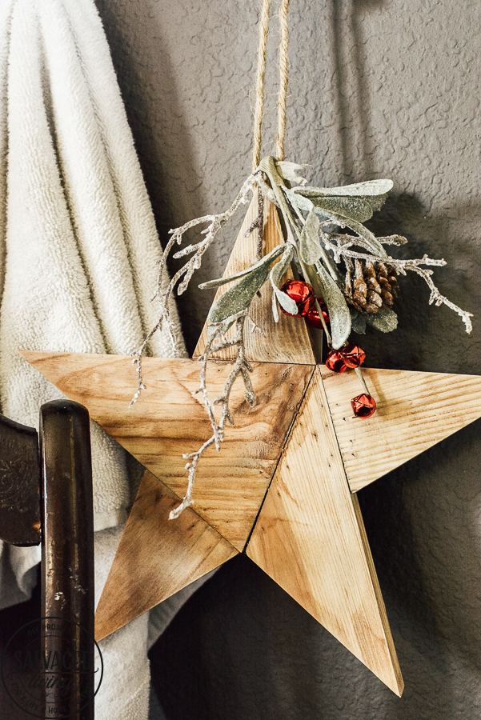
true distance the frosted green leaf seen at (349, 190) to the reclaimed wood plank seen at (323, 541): 29.1 centimetres
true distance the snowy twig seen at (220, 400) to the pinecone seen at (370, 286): 16.3 centimetres
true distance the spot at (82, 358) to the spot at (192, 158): 24.1 centimetres
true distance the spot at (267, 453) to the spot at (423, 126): 32.8 centimetres
